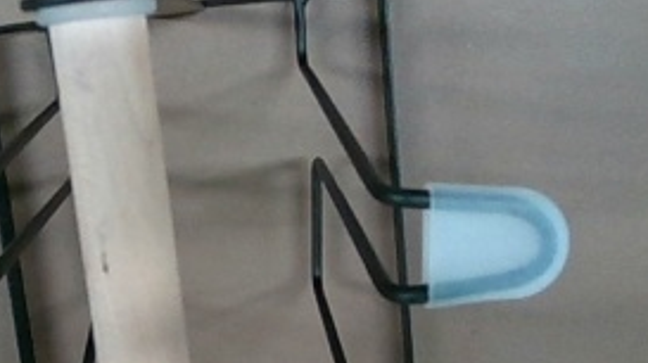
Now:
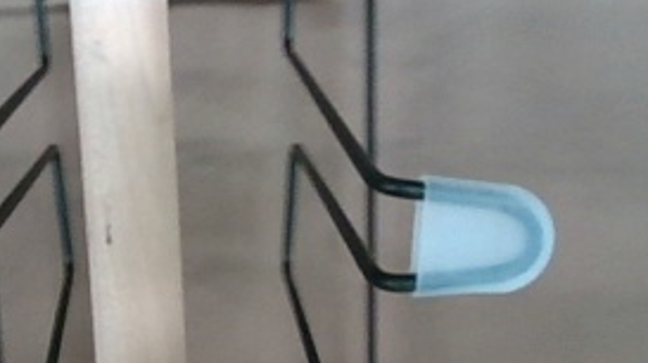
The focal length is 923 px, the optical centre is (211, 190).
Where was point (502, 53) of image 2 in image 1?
[527, 62]
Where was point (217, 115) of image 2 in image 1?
[238, 130]
